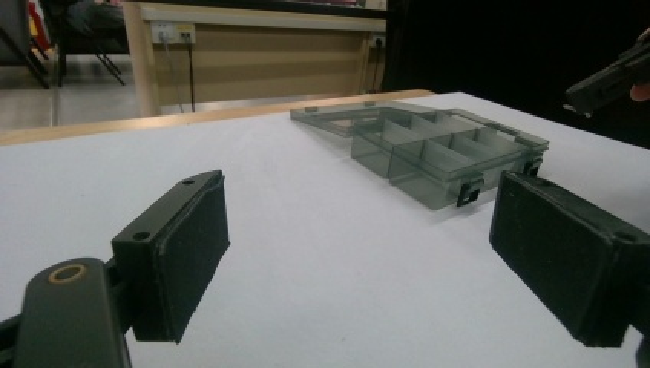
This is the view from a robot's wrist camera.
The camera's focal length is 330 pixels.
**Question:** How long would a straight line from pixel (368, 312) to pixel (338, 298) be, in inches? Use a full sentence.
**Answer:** The real-world distance between pixel (368, 312) and pixel (338, 298) is approximately 0.8 in.

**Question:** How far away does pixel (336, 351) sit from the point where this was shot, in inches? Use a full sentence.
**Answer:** Pixel (336, 351) appears at a camera distance of 7.0 in.

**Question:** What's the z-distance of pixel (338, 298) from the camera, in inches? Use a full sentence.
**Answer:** From the lens, pixel (338, 298) is about 8.2 in away.

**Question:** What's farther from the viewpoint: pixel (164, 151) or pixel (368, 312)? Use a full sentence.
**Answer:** Of pixel (164, 151) and pixel (368, 312), the more distant from the viewpoint is pixel (164, 151).

